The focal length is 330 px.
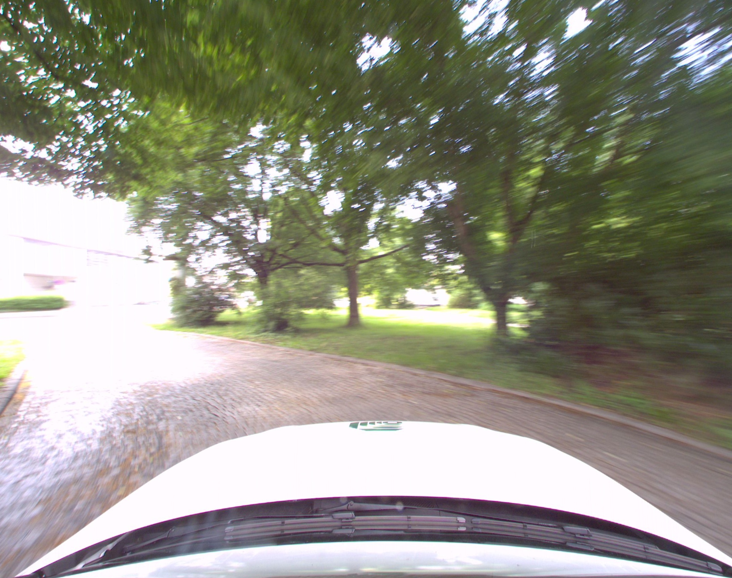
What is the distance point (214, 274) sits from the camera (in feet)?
56.5

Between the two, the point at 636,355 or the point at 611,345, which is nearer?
the point at 636,355

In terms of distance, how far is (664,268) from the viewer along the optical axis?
445 cm

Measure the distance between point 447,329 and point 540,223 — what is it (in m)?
9.63

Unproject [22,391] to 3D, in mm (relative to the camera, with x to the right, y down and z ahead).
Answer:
(-6024, 1774, 5743)

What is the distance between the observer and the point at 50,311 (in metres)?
31.6

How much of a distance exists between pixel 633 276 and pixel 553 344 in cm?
204

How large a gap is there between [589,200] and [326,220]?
5054 mm

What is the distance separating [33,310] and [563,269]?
41661 mm

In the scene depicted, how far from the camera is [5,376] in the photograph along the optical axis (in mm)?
6369

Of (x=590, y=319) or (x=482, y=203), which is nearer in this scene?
(x=482, y=203)

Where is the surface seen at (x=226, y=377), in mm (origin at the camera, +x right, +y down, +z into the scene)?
(-2746, 1722, 6391)

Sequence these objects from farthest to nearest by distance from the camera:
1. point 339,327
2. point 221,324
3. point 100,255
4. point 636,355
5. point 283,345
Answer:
point 100,255
point 221,324
point 339,327
point 283,345
point 636,355

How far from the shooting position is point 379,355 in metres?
7.97

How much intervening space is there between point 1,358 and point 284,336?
7.15 meters

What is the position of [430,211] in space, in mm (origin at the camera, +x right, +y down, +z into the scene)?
(960, -1149, 4920)

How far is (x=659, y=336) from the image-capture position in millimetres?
4104

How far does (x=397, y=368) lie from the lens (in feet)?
22.0

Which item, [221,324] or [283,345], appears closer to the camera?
[283,345]

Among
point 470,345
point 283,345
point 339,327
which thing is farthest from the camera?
point 339,327

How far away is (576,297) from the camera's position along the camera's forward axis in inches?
223

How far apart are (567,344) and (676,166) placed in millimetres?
4117

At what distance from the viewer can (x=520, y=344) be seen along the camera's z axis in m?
6.43
